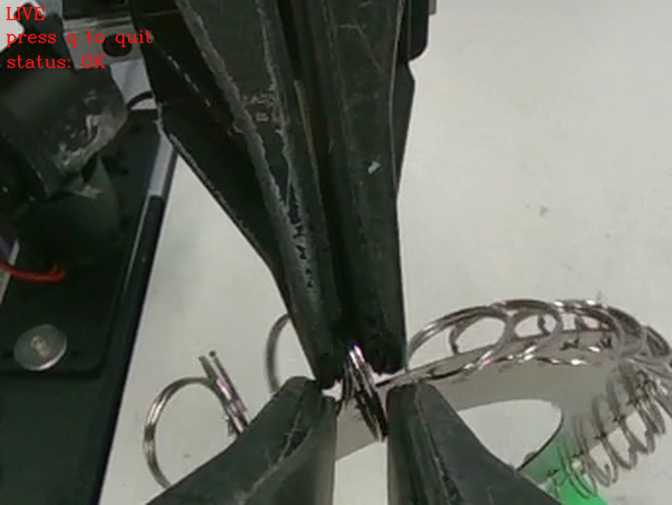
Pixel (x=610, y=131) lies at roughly 56.9 centimetres from the camera.
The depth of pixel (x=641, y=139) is 56.4 centimetres.
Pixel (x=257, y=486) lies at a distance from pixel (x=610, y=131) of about 52.6 centimetres.
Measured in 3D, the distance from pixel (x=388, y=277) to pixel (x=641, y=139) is 48.2 centimetres.
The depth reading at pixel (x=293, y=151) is 12.8 centimetres.
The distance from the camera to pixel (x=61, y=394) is 47.6 centimetres.
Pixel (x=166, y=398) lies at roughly 46.7 centimetres from the camera.
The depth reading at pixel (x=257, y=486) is 9.3 centimetres.
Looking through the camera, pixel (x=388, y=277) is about 13.1 centimetres away.
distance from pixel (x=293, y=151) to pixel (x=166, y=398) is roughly 36.3 centimetres
